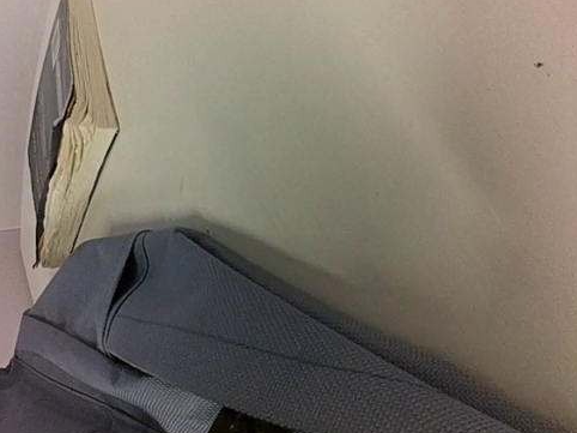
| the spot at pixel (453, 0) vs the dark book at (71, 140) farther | the dark book at (71, 140) |
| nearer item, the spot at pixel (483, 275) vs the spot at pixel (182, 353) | the spot at pixel (483, 275) |
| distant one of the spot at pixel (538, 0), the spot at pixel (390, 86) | the spot at pixel (390, 86) |
